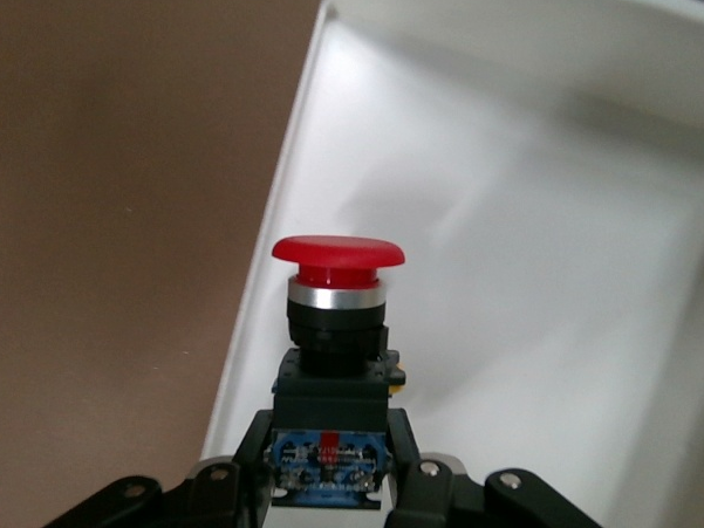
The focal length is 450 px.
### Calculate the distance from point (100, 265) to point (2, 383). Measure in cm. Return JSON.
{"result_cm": 11.7}

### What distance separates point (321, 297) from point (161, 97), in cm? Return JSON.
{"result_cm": 25.9}

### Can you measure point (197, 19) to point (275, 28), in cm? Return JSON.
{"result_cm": 5.3}

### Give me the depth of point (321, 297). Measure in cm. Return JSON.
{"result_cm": 12.2}

